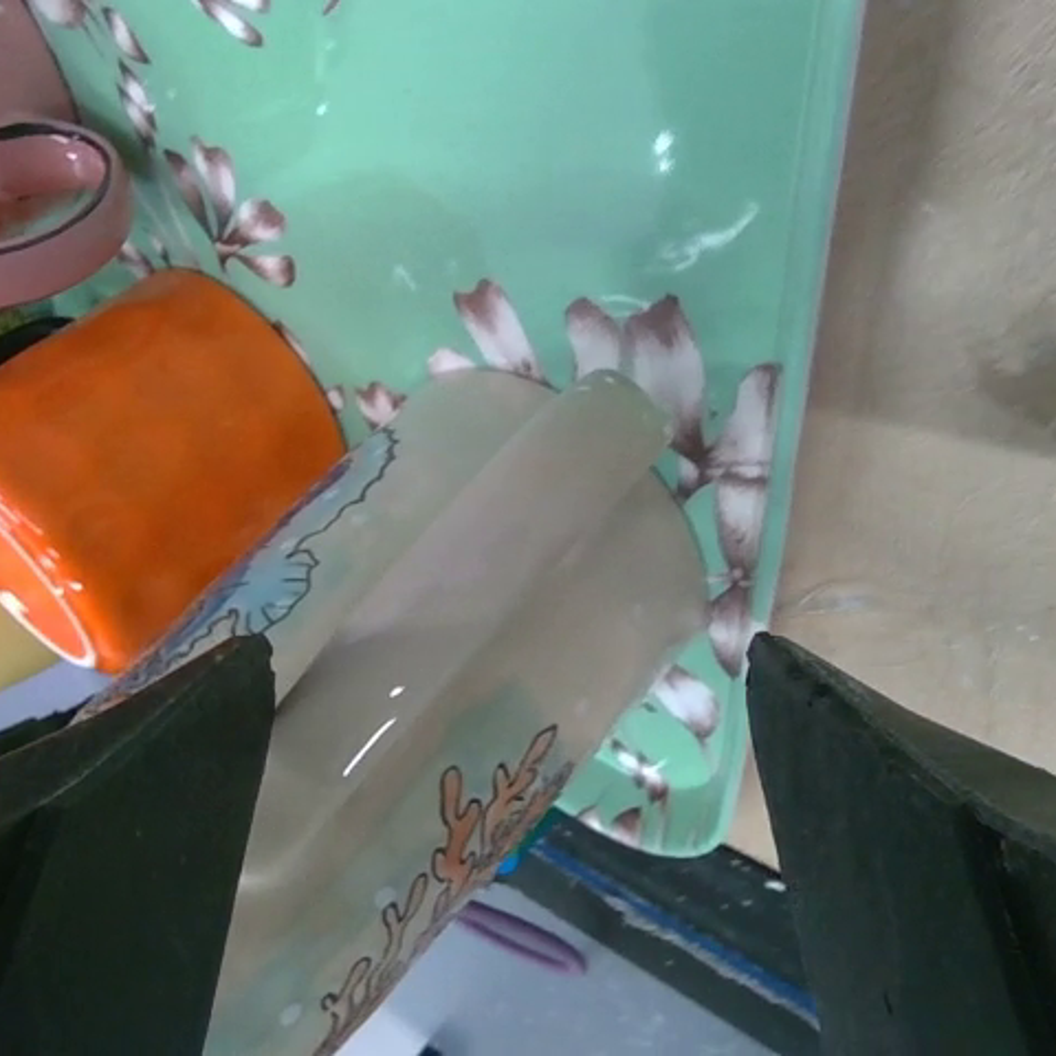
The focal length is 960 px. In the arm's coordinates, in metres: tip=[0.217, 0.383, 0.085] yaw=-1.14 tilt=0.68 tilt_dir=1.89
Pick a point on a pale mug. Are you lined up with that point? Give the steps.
Pale mug: at (491, 597)
Going straight down, the gripper lands at: (739, 477)
Error right in the image: about -0.019 m
Error up in the image: about -0.003 m
Image right, in the arm's axes = (cos(yaw), sin(yaw)) = (cos(-1.14), sin(-1.14)) = (0.418, -0.909)
Image up, in the arm's axes = (-sin(yaw), cos(yaw)) = (0.909, 0.418)
Move = error right * image right + error up * image up = -0.019 * (0.418, -0.909) + (-0.003) * (0.909, 0.418) = (-0.011, 0.016) m
Goal = tip + move = (0.217, 0.383) + (-0.011, 0.016) = (0.206, 0.399) m
Length of the move = sqrt((-0.011)^2 + 0.016^2) = 0.019 m
Lined up (within 0.02 m)? 0.019 < 0.02, so yes
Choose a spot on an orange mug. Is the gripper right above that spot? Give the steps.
Orange mug: at (117, 463)
Going straight down, the gripper lands at: (739, 477)
Error right in the image: about -0.131 m
Error up in the image: about -0.024 m
Image right, in the arm's axes = (cos(yaw), sin(yaw)) = (cos(-1.14), sin(-1.14)) = (0.418, -0.909)
Image up, in the arm's axes = (-sin(yaw), cos(yaw)) = (0.909, 0.418)
Move = error right * image right + error up * image up = -0.131 * (0.418, -0.909) + (-0.024) * (0.909, 0.418) = (-0.077, 0.109) m
Goal = tip + move = (0.217, 0.383) + (-0.077, 0.109) = (0.140, 0.492) m
Length of the move = sqrt((-0.077)^2 + 0.109^2) = 0.133 m
Lined up (within 0.02 m)? 0.133 >= 0.02, so no
